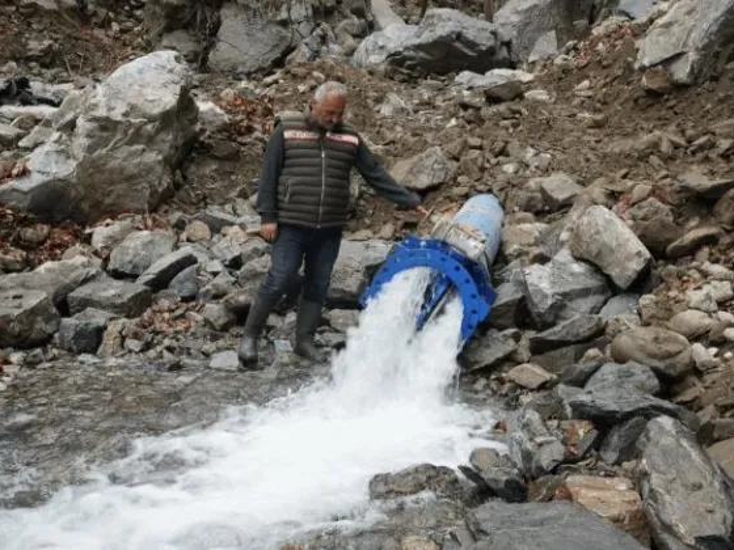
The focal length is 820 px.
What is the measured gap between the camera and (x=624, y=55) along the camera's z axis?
10415 mm

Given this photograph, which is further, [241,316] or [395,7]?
[395,7]

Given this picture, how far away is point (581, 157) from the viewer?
8.83 m

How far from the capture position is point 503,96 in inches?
419

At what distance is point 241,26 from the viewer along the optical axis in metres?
14.4

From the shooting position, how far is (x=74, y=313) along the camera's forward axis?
7.11 metres

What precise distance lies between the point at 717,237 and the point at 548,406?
2.33 metres

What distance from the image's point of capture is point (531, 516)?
3893mm

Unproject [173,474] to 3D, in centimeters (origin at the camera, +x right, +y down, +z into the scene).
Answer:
(-118, 122, 495)

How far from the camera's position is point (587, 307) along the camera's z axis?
6.76 meters

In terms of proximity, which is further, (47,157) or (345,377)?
(47,157)

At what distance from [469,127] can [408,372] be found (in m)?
4.51

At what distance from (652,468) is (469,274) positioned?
2.76 metres

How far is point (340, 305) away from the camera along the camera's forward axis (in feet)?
24.3

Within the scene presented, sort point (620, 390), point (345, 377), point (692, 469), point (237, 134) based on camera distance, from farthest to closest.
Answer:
1. point (237, 134)
2. point (345, 377)
3. point (620, 390)
4. point (692, 469)

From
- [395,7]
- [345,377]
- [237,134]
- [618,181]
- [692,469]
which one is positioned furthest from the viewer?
[395,7]

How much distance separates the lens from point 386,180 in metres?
6.64

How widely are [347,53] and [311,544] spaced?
39.2ft

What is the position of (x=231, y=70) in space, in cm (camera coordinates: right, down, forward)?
(-235, -355, 1406)

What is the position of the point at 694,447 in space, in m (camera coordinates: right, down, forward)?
(1.64, 0.87, 4.19)

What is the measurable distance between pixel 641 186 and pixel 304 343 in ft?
11.1

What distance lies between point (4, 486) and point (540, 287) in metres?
4.25

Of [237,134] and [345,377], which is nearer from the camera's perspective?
[345,377]
